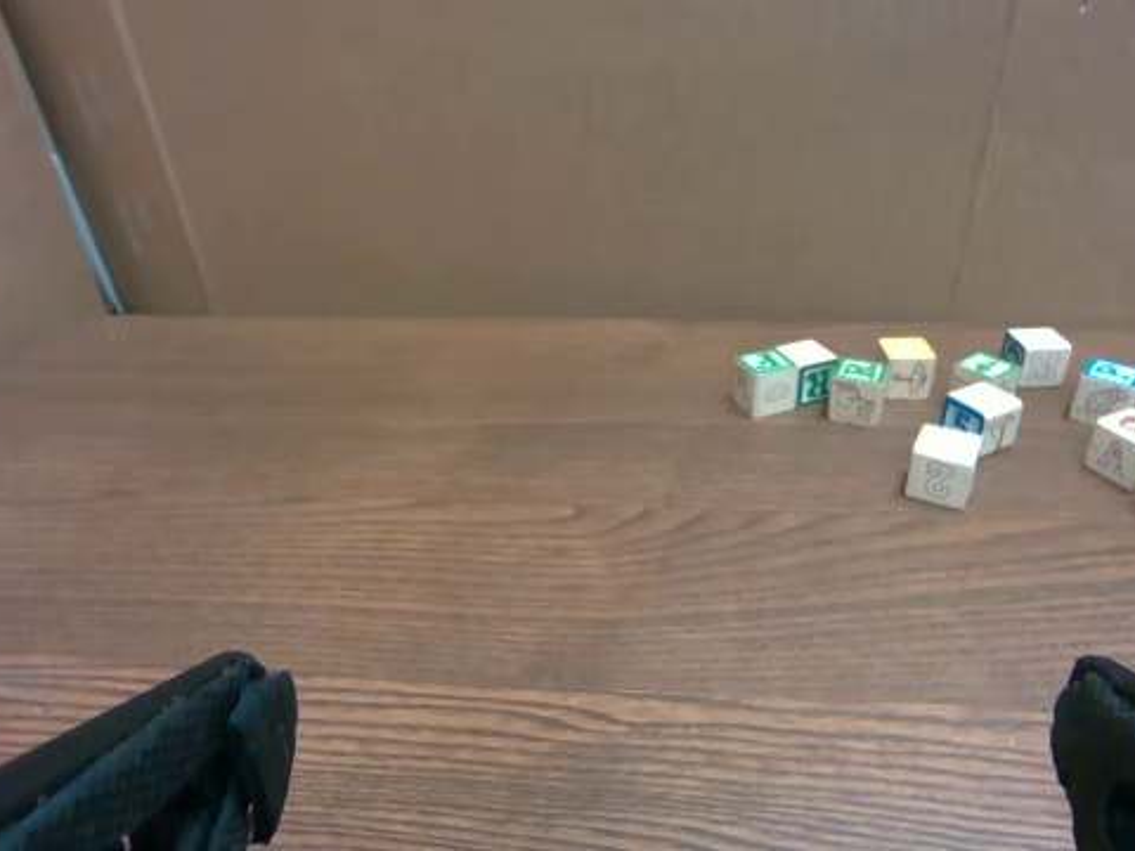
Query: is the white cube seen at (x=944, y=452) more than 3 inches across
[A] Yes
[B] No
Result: [B] No
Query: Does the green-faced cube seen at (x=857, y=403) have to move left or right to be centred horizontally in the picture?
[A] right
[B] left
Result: [B] left
